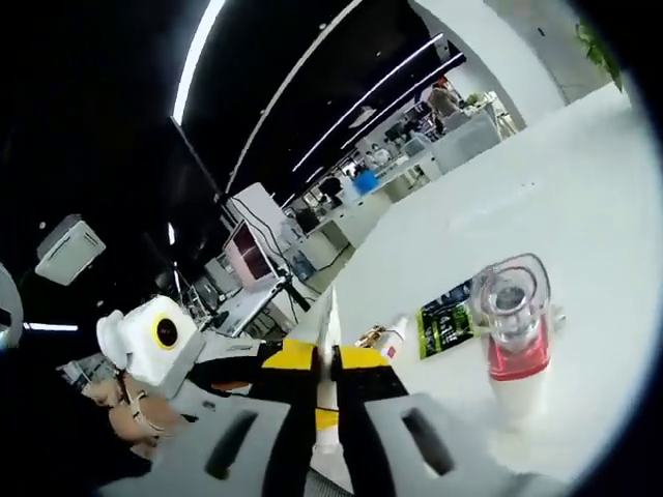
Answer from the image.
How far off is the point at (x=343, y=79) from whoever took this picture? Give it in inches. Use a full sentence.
From the viewpoint of this photo, the point at (x=343, y=79) is 111 in away.
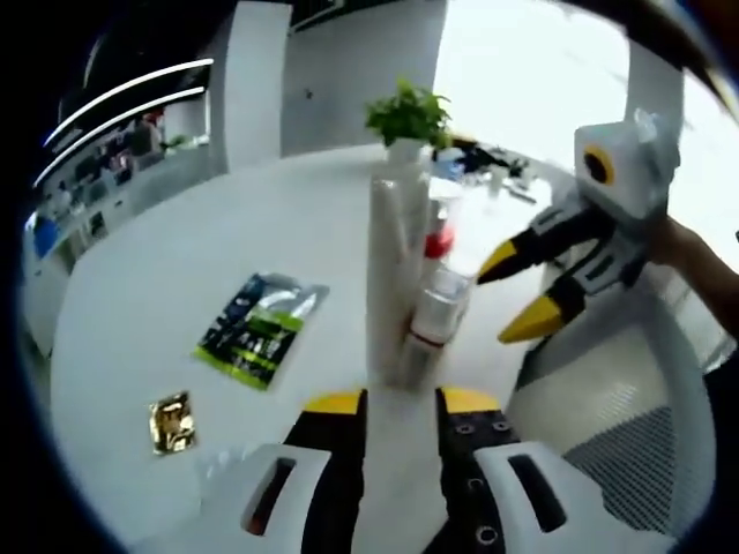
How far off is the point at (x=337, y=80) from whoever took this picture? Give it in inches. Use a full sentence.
From the viewpoint of this photo, the point at (x=337, y=80) is 77 in away.
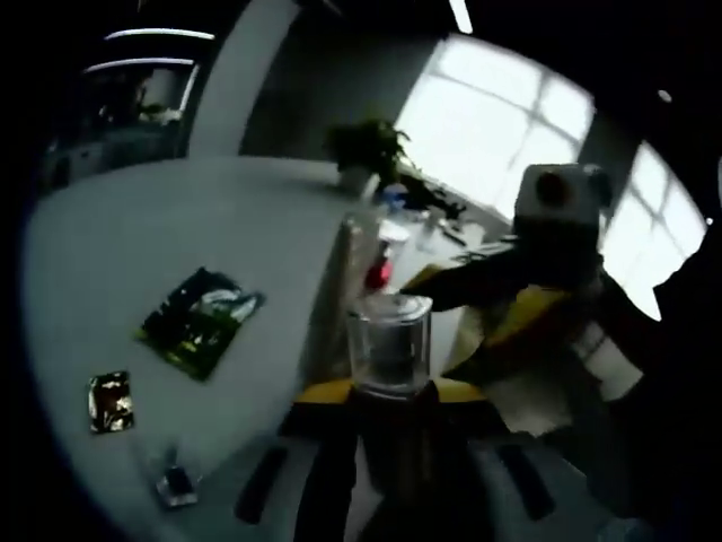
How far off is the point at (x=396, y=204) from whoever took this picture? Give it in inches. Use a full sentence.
From the viewpoint of this photo, the point at (x=396, y=204) is 36 in away.
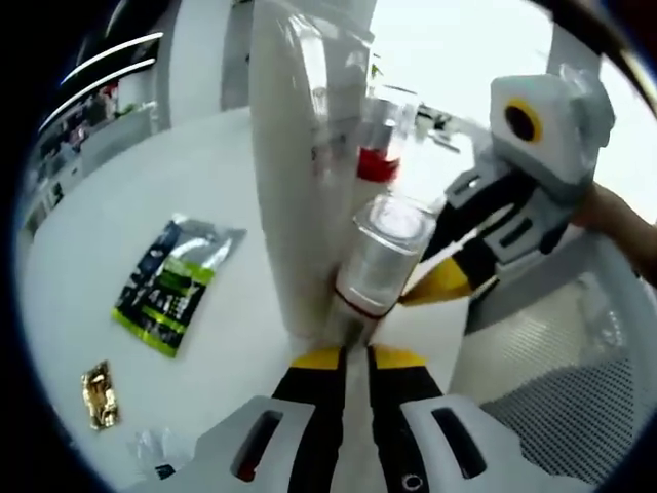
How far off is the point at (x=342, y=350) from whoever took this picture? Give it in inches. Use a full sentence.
From the viewpoint of this photo, the point at (x=342, y=350) is 4 in away.
